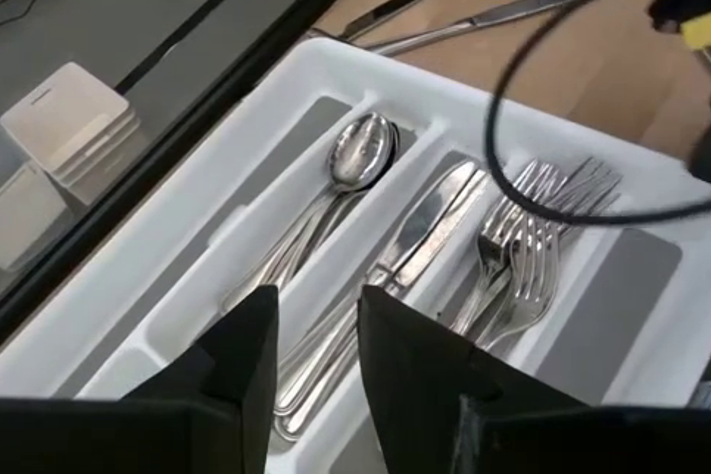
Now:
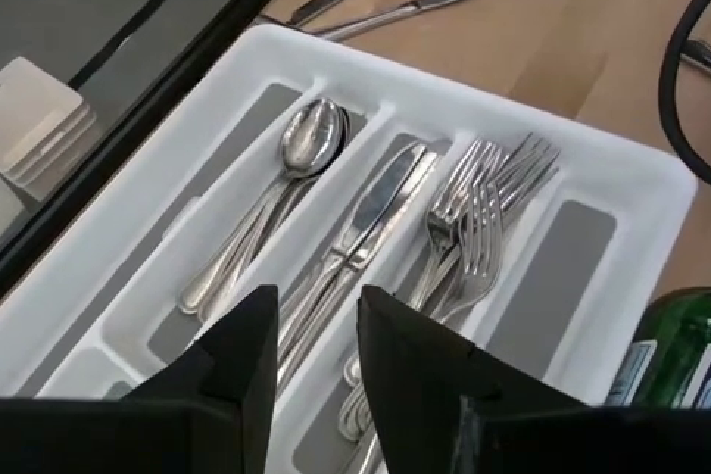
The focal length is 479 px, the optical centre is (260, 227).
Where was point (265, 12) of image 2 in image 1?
[317, 25]
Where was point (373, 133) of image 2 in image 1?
[423, 149]
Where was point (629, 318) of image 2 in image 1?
[695, 359]
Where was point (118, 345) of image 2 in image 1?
[161, 347]
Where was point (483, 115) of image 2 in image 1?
[540, 136]
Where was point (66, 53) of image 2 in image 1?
[112, 58]
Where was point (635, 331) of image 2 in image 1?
[703, 371]
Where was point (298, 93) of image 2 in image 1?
[348, 107]
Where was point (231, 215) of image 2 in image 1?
[277, 225]
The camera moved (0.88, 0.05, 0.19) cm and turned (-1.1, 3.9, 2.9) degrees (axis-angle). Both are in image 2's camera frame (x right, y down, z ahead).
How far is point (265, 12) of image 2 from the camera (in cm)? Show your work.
Match in image 1: (317, 25)
Lens distortion: small
Without the rotation = (317, 25) rotated by (1.1, -3.9, -2.9) degrees = (274, 13)
Parallax in x = 274 − 265 = 9 px, too small to triangulate
Depth by eye ≈ 46.0 cm
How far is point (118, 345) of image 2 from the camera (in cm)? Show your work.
Match in image 1: (161, 347)
Lens distortion: small
Without the rotation = (161, 347) rotated by (1.1, -3.9, -2.9) degrees = (133, 345)
Parallax in x = 133 − 118 = 15 px
Pixels from centre = 133 − 260 = -127 px
Depth = (focal length × move right − pixels from centre × move ahead) / parallax = (479 × 0.88 − (-127) × 0.19) / 15 = (421.52 − (-24.13)) / 15 = 445.65 / 15 = 29.7 cm
